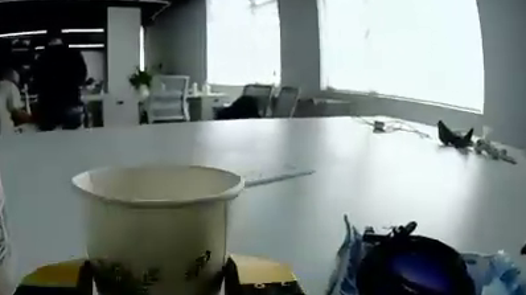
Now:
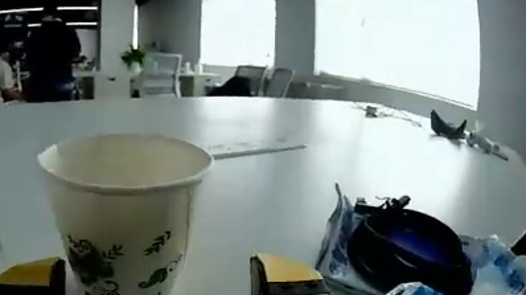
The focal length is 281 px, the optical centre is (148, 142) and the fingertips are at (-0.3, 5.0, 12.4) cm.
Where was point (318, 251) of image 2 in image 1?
[327, 284]
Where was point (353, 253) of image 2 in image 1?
[361, 283]
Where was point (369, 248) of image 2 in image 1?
[376, 277]
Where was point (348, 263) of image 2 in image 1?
[356, 294]
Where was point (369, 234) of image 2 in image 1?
[376, 264]
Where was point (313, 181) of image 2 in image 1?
[323, 208]
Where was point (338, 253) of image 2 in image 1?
[347, 284]
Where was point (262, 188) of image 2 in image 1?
[274, 219]
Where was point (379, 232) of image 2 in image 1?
[386, 260]
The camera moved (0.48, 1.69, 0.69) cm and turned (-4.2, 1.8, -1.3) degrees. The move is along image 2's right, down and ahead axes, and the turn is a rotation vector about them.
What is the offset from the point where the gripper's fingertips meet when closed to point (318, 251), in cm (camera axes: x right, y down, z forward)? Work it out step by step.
In image 1: (327, 284)
Lens distortion: too large to triangulate
Depth by eye ≈ 16.5 cm
Right of the camera ≈ 12.2 cm
Down from the camera ≈ 7.8 cm
From the fingertips = (right, down, depth) - fingertips = (12.2, 7.8, 16.5) - (-0.3, 5.0, 12.4) = (12.5, 2.8, 4.1) cm
Between the fingers? no
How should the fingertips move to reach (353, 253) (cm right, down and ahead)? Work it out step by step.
In image 1: (361, 283)
Lens distortion: too large to triangulate
Depth by eye ≈ 13.8 cm
Right of the camera ≈ 13.5 cm
Down from the camera ≈ 7.3 cm
From the fingertips = (right, down, depth) - fingertips = (13.5, 7.3, 13.8) - (-0.3, 5.0, 12.4) = (13.8, 2.3, 1.4) cm
Between the fingers? no
